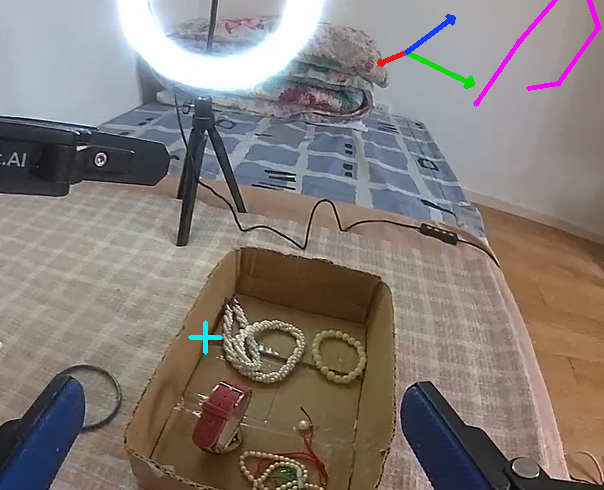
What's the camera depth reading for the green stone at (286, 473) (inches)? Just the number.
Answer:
11
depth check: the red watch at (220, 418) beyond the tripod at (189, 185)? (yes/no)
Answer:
No.
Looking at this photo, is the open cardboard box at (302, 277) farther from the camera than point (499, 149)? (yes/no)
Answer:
No.
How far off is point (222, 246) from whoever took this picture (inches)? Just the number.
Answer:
21
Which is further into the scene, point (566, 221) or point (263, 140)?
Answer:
point (566, 221)
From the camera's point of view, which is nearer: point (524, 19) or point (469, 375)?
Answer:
point (469, 375)
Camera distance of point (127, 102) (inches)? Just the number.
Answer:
46
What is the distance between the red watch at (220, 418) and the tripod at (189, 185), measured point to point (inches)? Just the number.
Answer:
14
